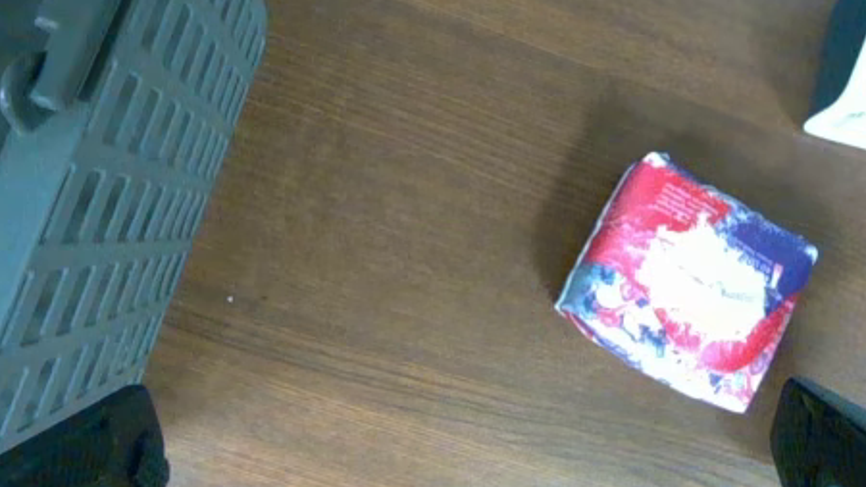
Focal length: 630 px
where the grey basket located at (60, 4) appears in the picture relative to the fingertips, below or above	Above
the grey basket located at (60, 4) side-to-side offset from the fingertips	Left: 11.1 centimetres
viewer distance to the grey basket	16.8 centimetres
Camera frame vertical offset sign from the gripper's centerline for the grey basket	Up
